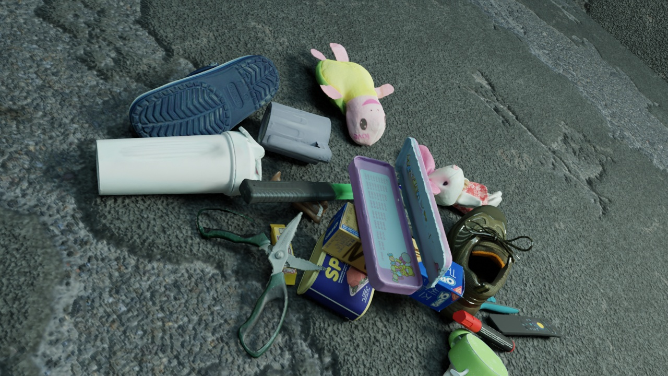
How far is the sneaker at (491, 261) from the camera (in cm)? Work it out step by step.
Opposite edges: (506, 226), (440, 312)
True size across the line of sight ≈ 17.6 cm
Size in pixels = √((506 − 440)² + (312 − 226)²) = 108 px
Focal length ≈ 480 px
Distance from the camera = focal length × true size / size in pixels = 480 × 17.6 / 108 = 78.2 cm
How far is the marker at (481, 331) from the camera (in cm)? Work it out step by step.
Opposite edges: (454, 312), (513, 349)
True size across the line of sight ≈ 11.0 cm
Size in pixels = √((513 − 454)² + (349 − 312)²) = 70 px
Distance from the camera = focal length × true size / size in pixels = 480 × 11.0 / 70 = 75.4 cm
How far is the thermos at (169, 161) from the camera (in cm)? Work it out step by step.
Opposite edges: (96, 170), (264, 155)
True size across the line of sight ≈ 23.5 cm
Size in pixels = √((264 − 96)² + (170 − 155)²) = 169 px
Distance from the camera = focal length × true size / size in pixels = 480 × 23.5 / 169 = 66.7 cm
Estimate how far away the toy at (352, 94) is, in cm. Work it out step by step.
Opposite edges: (313, 49), (371, 145)
True size across the line of sight ≈ 22.3 cm
Size in pixels = √((371 − 313)² + (145 − 49)²) = 112 px
Distance from the camera = focal length × true size / size in pixels = 480 × 22.3 / 112 = 95.6 cm
